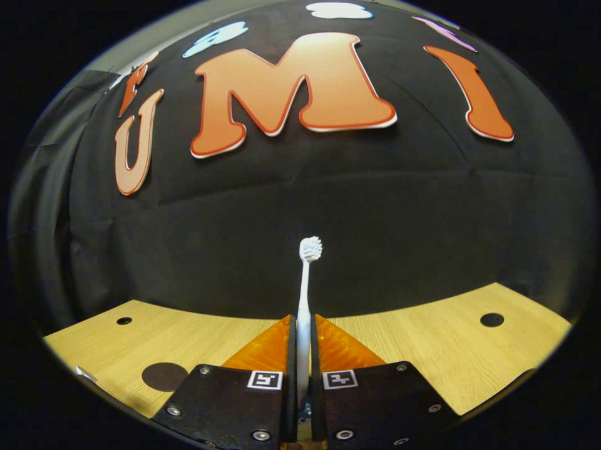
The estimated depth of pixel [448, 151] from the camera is 25.8 centimeters.
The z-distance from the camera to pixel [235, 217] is 35.2 centimeters.
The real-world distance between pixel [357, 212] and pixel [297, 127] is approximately 18.9 centimeters.
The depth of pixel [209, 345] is 29.6 centimeters.
